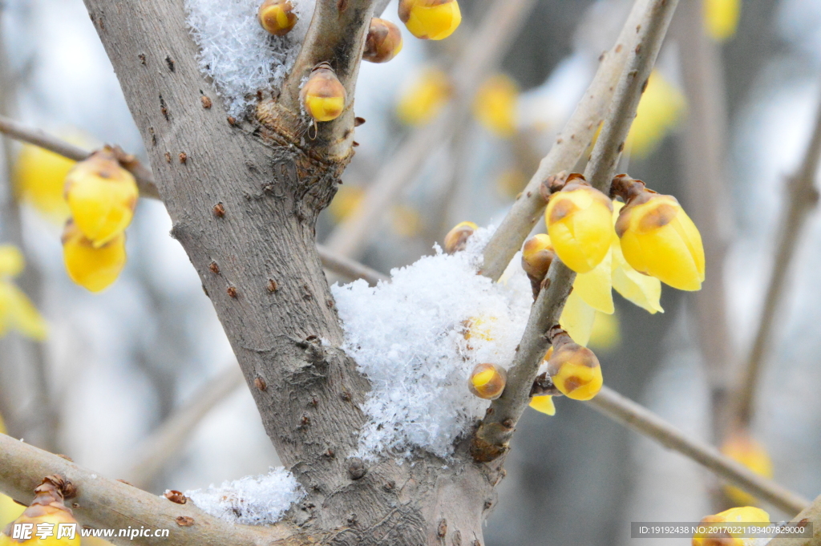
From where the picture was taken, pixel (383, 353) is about 5.8 inches away.
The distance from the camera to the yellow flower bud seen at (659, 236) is 4.9 inches.
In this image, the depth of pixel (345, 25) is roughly 5.3 inches.
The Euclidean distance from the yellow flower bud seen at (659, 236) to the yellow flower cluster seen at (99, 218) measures 3.3 inches.
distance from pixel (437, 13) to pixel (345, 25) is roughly 0.6 inches
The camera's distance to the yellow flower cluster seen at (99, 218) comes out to 5.9 inches.
